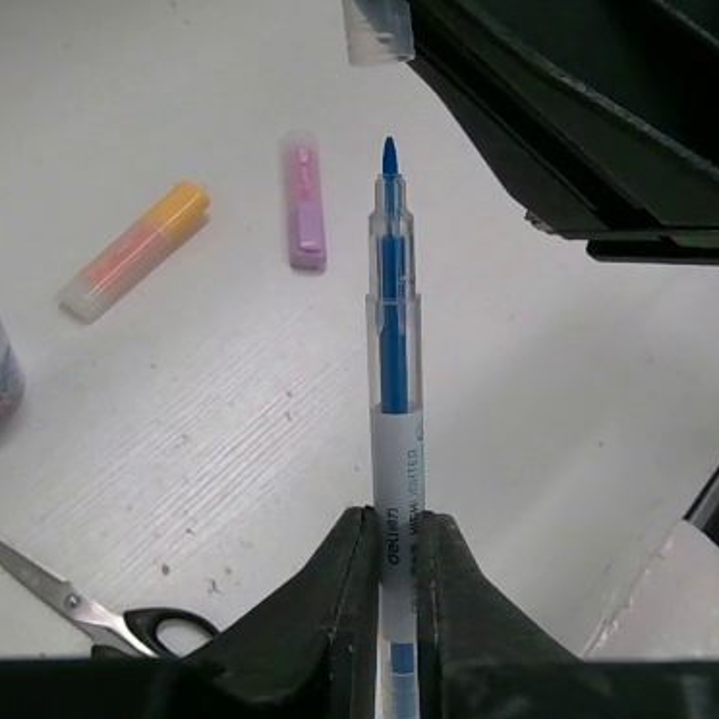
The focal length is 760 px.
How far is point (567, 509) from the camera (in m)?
0.48
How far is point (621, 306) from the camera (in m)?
0.57
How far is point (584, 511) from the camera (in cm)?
48.7
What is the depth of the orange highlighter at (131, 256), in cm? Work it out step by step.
Actual span ≈ 11.9 cm
Edges: (68, 312), (206, 191)
Span in the image = √((206 - 68)² + (312 - 191)²) = 184 px
Distance from the camera = focal length · actual span / span in the image = 760 · 11.9 / 184 = 49.2 cm
